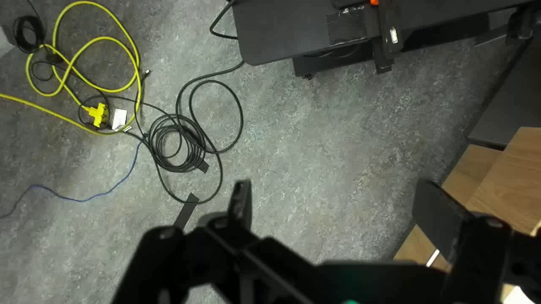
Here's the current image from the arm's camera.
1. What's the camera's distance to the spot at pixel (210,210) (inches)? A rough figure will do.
53 in
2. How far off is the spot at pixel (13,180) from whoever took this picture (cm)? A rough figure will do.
160 cm
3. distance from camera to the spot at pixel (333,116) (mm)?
1180 mm
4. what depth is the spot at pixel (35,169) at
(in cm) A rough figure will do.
156 cm
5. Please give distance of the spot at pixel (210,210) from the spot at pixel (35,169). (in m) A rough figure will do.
0.96 m
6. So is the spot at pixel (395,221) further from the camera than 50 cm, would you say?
Yes
